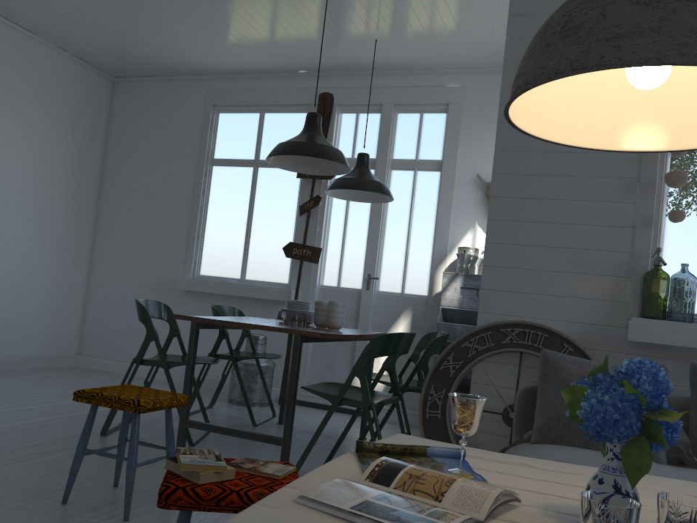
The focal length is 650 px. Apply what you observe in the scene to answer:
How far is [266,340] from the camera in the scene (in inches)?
283

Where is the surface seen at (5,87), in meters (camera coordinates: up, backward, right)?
(1.82, -6.82, -3.60)

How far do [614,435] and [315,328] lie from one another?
3648mm

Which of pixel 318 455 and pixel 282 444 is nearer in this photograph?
pixel 282 444

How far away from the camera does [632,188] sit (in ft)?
12.7

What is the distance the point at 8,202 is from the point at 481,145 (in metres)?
5.03

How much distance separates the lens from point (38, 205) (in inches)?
289

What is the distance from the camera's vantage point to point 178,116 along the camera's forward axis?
791cm

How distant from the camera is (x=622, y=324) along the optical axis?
3.81 metres

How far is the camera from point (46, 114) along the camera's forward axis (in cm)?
735

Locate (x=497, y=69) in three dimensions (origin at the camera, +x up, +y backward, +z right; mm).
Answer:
(1937, -6607, 1503)

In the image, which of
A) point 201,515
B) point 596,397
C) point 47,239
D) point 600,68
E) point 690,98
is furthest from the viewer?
point 47,239

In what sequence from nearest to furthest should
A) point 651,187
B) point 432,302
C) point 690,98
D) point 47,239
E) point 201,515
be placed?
point 690,98 → point 201,515 → point 651,187 → point 432,302 → point 47,239

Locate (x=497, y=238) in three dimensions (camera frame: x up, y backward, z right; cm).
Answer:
(15, -411, 94)

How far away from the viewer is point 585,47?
1237 mm

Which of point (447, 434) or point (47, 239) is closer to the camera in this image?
point (447, 434)

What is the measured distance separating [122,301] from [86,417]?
2.95m

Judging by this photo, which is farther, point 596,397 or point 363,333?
point 363,333

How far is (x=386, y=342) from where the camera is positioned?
147 inches

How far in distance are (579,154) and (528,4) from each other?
104 centimetres

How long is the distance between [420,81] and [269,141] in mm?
1850

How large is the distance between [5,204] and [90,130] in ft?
5.08

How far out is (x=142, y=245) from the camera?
7.90m
